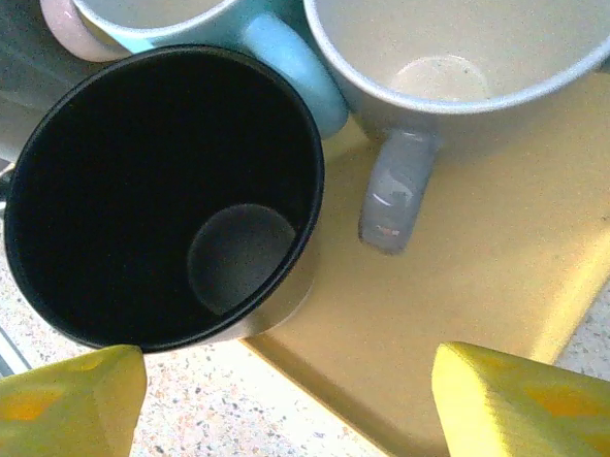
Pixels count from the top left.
- How far sideways, vertically and forward or back is the black mug from the tool tip? Report lengths in cm.
- Left by 5.3 centimetres / up by 0.7 centimetres / forward by 8.5 centimetres
- Range to the yellow tray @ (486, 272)? Report lengths in cm.
- Approximately 17.4 centimetres
- how far left-right is the yellow tray relative to the hand
Report lengths in cm.
- Right by 8.7 centimetres
